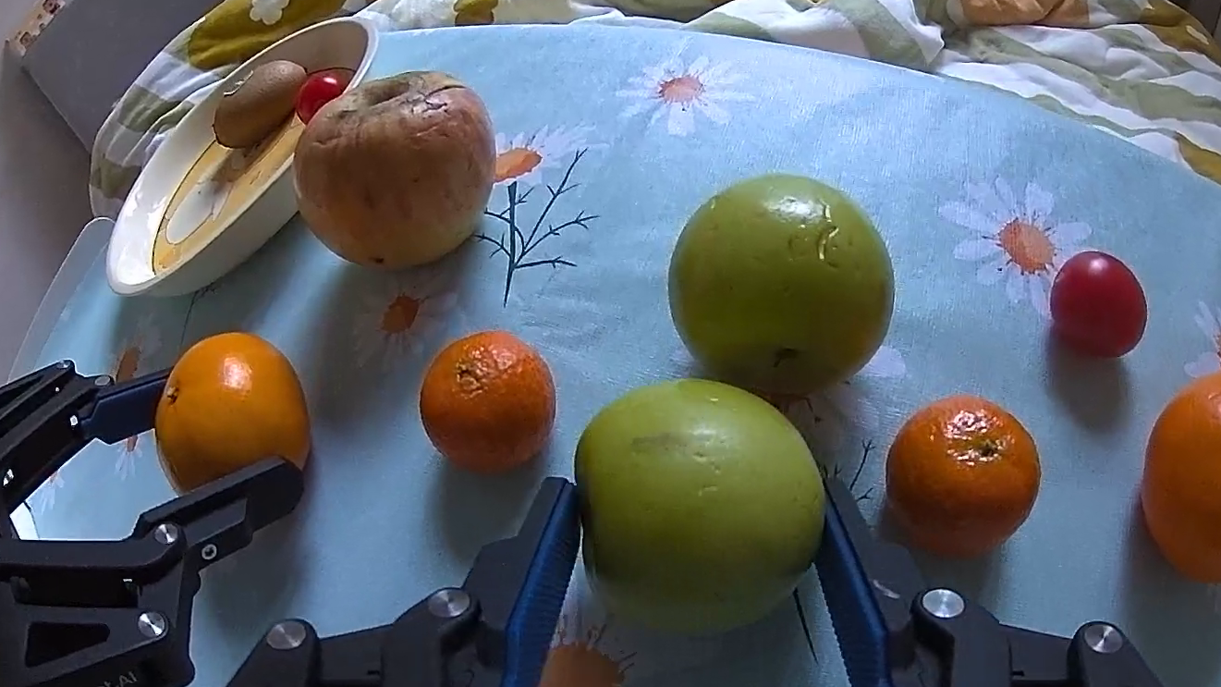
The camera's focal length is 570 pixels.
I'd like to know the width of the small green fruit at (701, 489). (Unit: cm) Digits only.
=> 4.5
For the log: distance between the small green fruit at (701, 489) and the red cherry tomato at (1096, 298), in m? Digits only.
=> 0.126
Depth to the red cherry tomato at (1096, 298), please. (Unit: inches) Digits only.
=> 5.2
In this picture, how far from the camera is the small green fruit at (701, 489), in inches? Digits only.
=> 3.8
